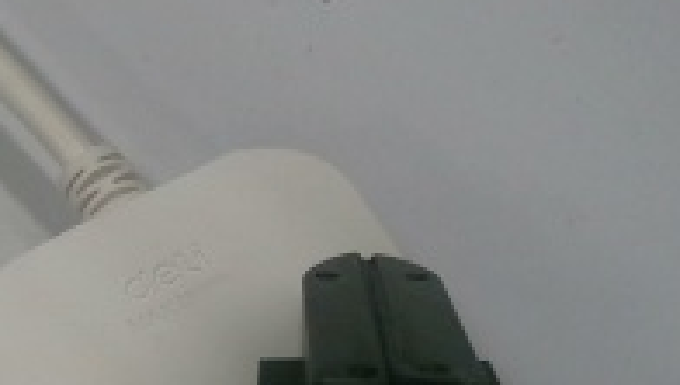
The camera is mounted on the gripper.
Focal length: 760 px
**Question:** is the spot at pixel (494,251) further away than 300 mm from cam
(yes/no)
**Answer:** no

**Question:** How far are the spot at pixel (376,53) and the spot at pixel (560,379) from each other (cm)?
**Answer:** 7.8 cm

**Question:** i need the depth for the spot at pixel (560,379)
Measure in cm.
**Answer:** 14.2 cm

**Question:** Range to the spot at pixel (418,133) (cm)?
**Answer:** 16.2 cm

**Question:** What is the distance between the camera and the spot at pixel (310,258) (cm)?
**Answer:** 11.1 cm

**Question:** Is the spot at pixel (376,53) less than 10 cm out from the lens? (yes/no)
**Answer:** no

